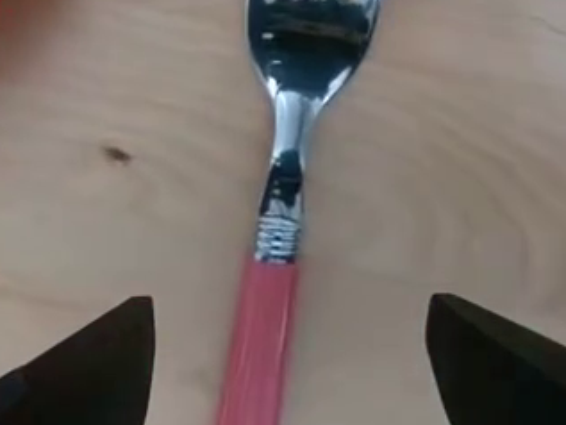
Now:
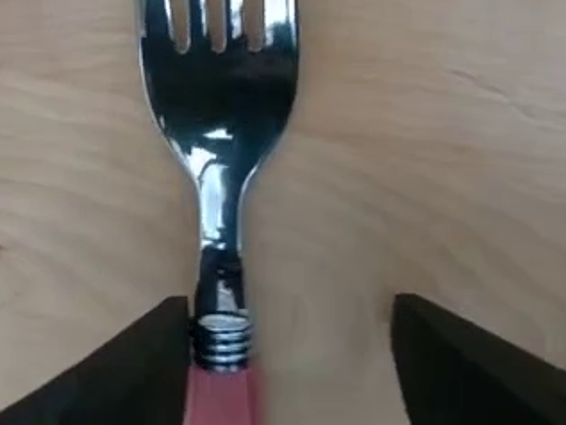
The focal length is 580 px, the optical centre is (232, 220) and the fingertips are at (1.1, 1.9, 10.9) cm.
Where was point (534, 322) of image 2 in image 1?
out of view
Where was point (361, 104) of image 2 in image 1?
[441, 40]
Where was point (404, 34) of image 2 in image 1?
out of view
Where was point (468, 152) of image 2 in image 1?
[532, 84]
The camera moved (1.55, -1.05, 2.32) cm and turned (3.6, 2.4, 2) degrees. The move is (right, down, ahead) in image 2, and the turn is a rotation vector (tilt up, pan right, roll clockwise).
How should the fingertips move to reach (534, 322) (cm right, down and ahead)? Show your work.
Same point in image 1: out of view, so can't triangulate
Depth by eye ≈ 10.7 cm
Right of the camera = (x - centre x) * depth / focal length = (534 - 232) * 10.7 / 580 = 5.6 cm
Down from the camera = (y - centre y) * depth / focal length = (322 - 220) * 10.7 / 580 = 1.9 cm
Offset = (right, down, depth) - fingertips = (5.6, 1.9, 10.7) - (1.1, 1.9, 10.9) = (4.5, 0.0, -0.2) cm
Would closing now pinch that exact spot? maybe
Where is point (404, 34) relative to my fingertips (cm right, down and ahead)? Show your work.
Same point in image 1: out of view, so can't triangulate
Depth by eye ≈ 9.6 cm
Right of the camera = (x - centre x) * depth / focal length = (404 - 232) * 9.6 / 580 = 2.8 cm
Down from the camera = (y - centre y) * depth / focal length = (34 - 220) * 9.6 / 580 = -3.1 cm
Offset = (right, down, depth) - fingertips = (2.8, -3.1, 9.6) - (1.1, 1.9, 10.9) = (1.7, -5.0, -1.3) cm
Would closing now pinch that exact spot? no
